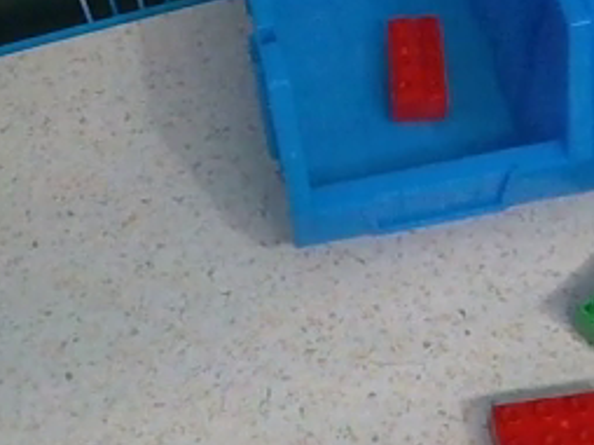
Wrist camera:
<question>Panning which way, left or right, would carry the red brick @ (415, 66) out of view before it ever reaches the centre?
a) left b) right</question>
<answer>a</answer>
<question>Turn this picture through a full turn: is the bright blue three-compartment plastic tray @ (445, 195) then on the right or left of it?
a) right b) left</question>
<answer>a</answer>
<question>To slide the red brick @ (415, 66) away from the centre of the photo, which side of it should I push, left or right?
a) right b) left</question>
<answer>b</answer>
